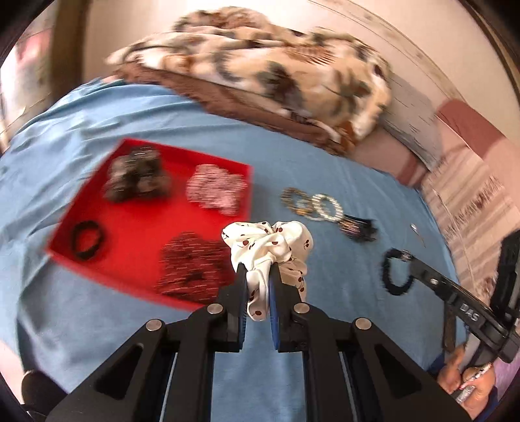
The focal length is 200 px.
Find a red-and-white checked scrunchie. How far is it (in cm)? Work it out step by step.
Pixel: (216, 193)
Edge pixels: (189, 178), (241, 199)
Apparent size = √((241 - 189)² + (199 - 178)²) = 56 px
Physical size ≈ 8.2 cm
Depth = focal length × physical size / apparent size = 200 × 8.2 / 56 = 29.3 cm
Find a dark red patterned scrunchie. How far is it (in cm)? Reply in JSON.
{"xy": [192, 269], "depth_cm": 18.9}
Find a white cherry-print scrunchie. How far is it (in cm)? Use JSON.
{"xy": [270, 243], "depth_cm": 12.0}
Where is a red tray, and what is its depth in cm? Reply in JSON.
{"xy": [130, 266], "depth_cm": 19.2}
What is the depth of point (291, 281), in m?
0.114
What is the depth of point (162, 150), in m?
0.297
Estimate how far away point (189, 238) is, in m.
0.212
